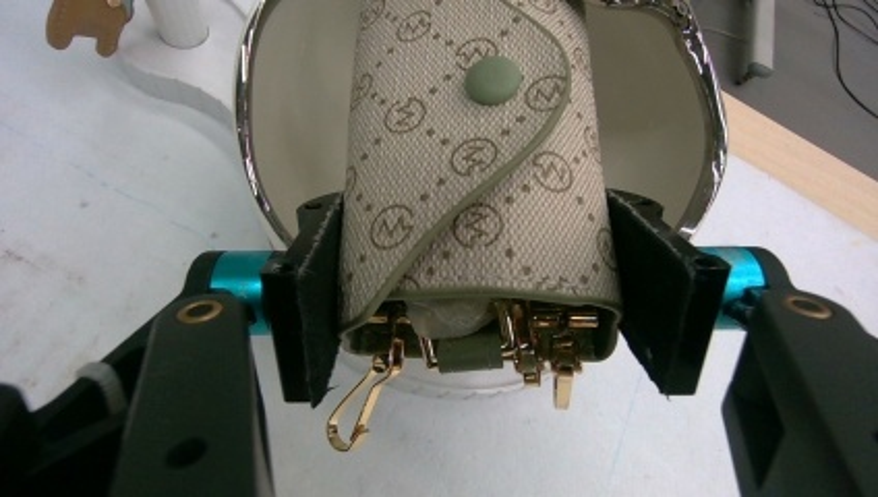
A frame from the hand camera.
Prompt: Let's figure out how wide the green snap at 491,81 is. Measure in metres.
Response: 0.010

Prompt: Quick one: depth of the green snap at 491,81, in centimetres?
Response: 8.7

